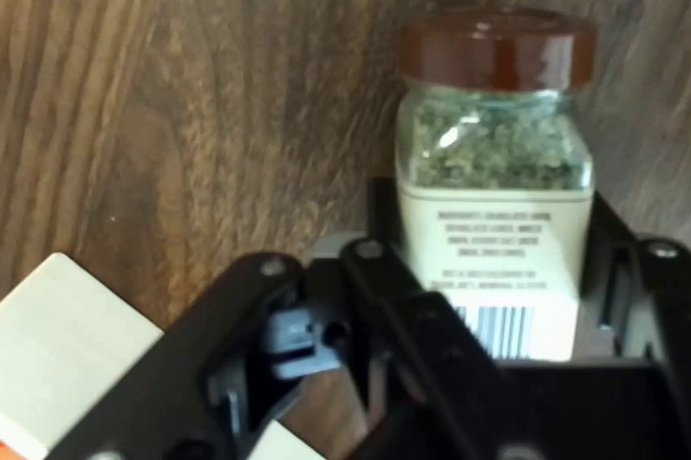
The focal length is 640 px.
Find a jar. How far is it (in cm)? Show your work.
Location: (495, 148)
Edge pixels: (396, 184), (594, 185)
Size in the image = √((594 - 396)² + (185 - 184)²) = 198 px
Real size ≈ 4.3 cm
Distance from the camera = focal length × real size / size in the image = 640 × 4.3 / 198 = 13.9 cm
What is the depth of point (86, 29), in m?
0.18
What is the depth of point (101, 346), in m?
0.19
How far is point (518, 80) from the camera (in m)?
0.13
